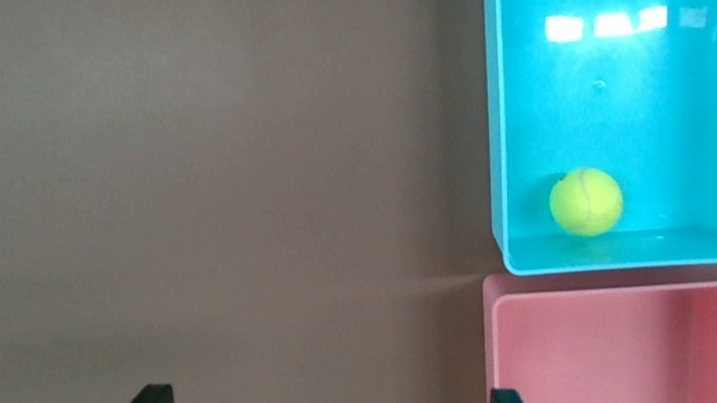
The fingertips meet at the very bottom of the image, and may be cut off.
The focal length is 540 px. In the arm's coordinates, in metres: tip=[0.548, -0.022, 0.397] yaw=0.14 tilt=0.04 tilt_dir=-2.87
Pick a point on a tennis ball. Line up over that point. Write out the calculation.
Tennis ball: at (585, 199)
Spot straight below the gripper: (373, 215)
Error right in the image ~ 0.199 m
Error up in the image ~ 0.021 m
Image right, in the arm's axes = (cos(yaw), sin(yaw)) = (cos(0.14), sin(0.14)) = (0.990, 0.140)
Image up, in the arm's axes = (-sin(yaw), cos(yaw)) = (-0.140, 0.990)
Move = error right * image right + error up * image up = 0.199 * (0.990, 0.140) + 0.021 * (-0.140, 0.990) = (0.194, 0.049) m
Target = tip + move = (0.548, -0.022) + (0.194, 0.049) = (0.742, 0.027) m
Distance to move = sqrt(0.194**2 + 0.049**2) = 0.200 m
Lined up before moving (within 0.02 m)? 0.200 >= 0.02, so no
